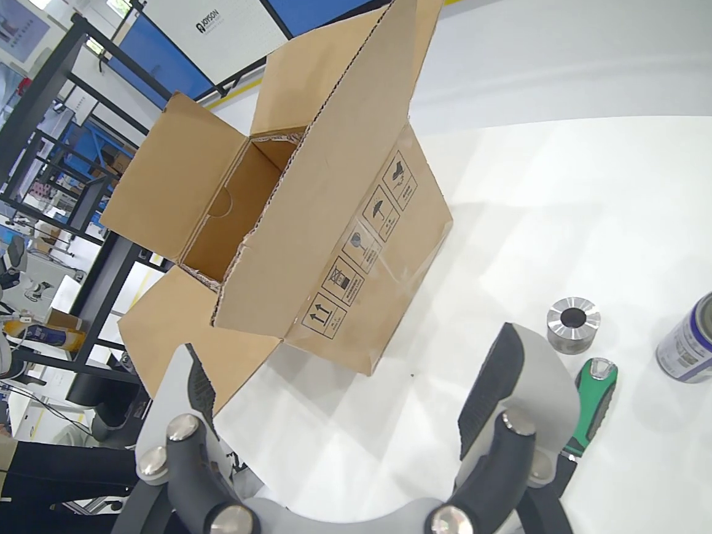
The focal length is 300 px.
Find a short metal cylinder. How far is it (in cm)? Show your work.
Position in the image: (571, 319)
Edges: (547, 325), (599, 325)
Size in pixels = 599 - 547 = 52 px
Real size: about 3.9 cm
Distance from the camera = focal length * real size / size in pixels = 300 * 3.9 / 52 = 22.5 cm
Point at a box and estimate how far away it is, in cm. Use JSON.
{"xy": [350, 222], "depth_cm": 27.5}
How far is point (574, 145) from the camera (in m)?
0.333
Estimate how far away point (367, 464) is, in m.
0.352
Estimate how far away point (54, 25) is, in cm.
254.1
